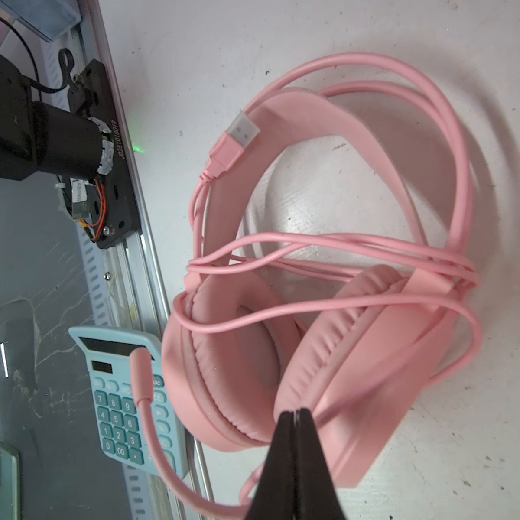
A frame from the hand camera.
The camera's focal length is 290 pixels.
Would a gripper starting at the right edge of the image have less or more risk of hitting the pink headphones than one at the left edge?

more

A person facing the same way as the camera: which side of the perforated plastic ear cup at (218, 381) is the pink headphones on for them, left or right?

right

